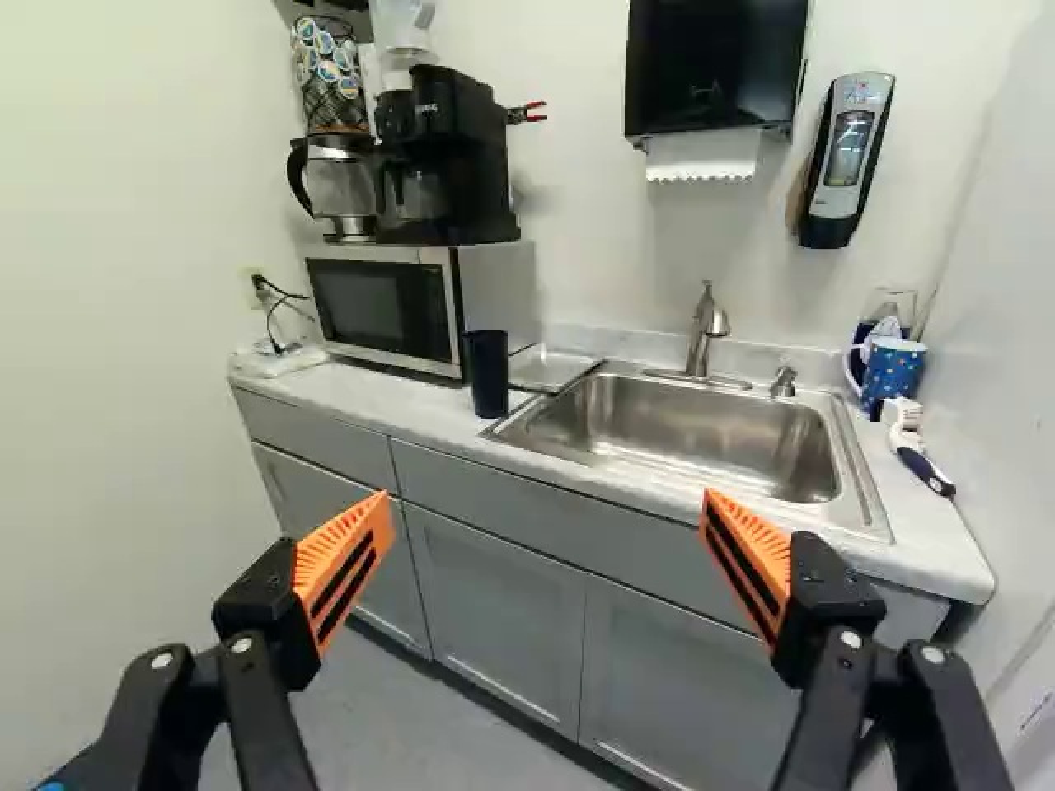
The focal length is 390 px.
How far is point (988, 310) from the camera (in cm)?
51.3
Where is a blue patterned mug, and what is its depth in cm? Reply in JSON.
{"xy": [895, 363], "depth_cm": 69.4}
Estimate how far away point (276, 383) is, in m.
0.917
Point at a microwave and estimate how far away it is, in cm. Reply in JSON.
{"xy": [398, 305], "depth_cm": 86.6}
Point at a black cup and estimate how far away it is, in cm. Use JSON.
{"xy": [485, 345], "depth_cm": 69.7}
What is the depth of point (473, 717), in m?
0.968
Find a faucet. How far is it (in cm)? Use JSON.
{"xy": [709, 320], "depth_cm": 72.1}
